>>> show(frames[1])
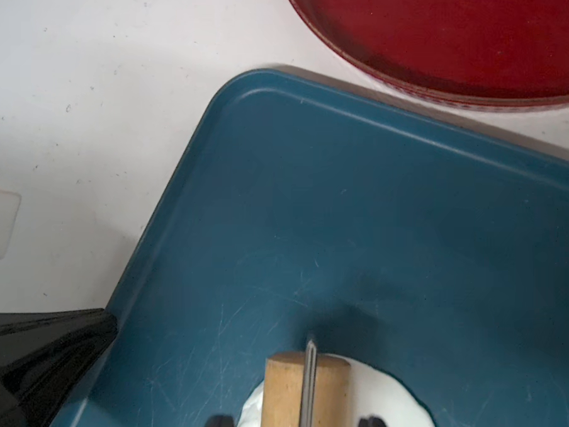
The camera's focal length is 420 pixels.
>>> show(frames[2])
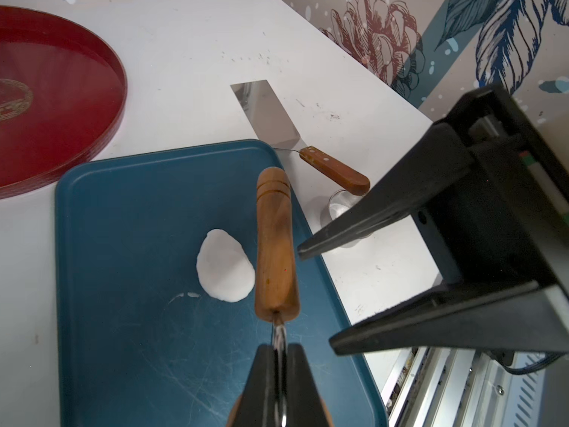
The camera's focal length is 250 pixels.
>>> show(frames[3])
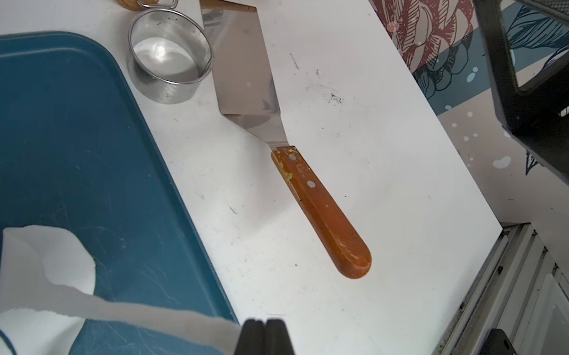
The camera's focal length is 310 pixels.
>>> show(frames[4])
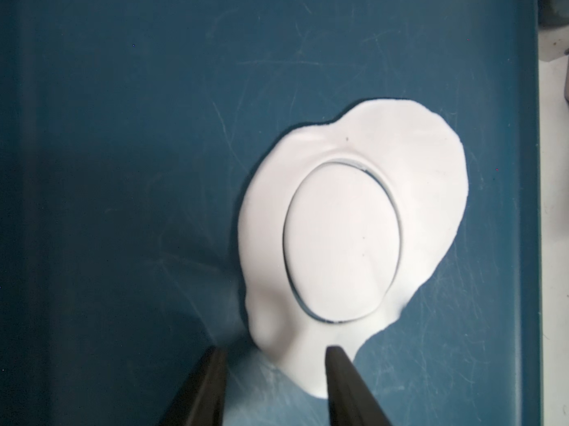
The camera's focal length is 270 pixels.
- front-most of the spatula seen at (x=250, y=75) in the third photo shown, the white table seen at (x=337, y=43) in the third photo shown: The spatula
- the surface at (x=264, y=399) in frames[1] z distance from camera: 17.8cm
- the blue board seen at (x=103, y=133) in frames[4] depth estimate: 8.5cm
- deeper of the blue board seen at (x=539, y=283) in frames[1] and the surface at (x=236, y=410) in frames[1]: The surface at (x=236, y=410) in frames[1]
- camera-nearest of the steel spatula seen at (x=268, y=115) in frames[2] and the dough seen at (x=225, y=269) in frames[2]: The dough
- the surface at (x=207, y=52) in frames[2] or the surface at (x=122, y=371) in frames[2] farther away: The surface at (x=207, y=52) in frames[2]
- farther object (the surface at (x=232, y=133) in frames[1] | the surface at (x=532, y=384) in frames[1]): The surface at (x=232, y=133) in frames[1]
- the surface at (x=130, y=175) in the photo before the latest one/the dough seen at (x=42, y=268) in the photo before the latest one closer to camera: The dough seen at (x=42, y=268) in the photo before the latest one
